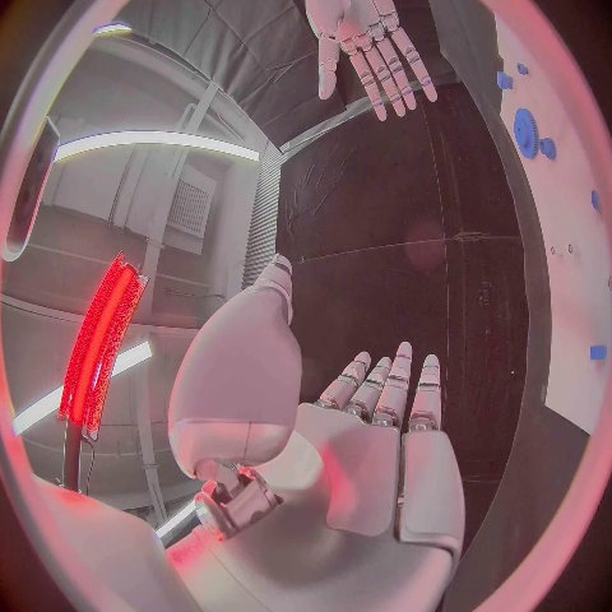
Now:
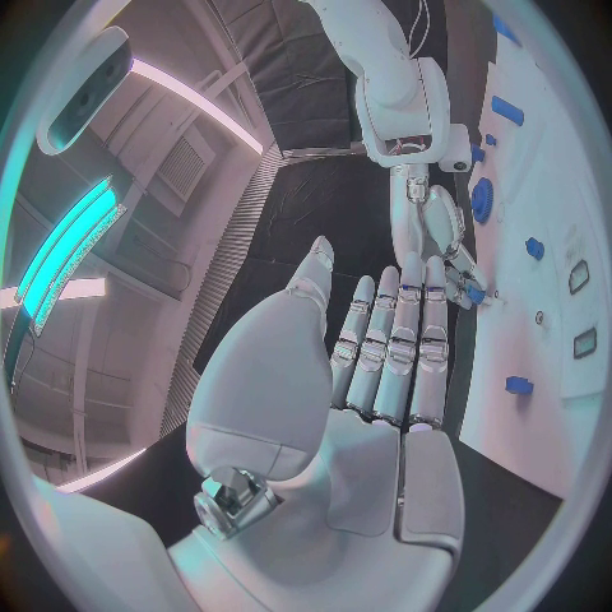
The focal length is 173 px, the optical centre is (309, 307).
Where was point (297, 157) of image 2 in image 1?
[296, 146]
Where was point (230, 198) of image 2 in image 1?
[243, 215]
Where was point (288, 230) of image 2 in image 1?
[310, 222]
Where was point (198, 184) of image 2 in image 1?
[208, 216]
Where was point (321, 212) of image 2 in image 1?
[338, 190]
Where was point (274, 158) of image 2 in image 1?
[273, 158]
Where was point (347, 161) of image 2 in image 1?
[348, 127]
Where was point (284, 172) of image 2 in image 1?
[288, 167]
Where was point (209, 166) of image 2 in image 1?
[214, 194]
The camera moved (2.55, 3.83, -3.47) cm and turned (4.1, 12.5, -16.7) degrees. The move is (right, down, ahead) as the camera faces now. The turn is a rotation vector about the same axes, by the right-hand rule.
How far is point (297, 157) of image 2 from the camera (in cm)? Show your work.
Same point in image 1: (296, 146)
Lens distortion: too large to triangulate
Depth: about 128.8 cm
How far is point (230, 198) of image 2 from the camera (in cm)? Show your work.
Same point in image 1: (243, 215)
Lens distortion: too large to triangulate
Depth: about 155.4 cm
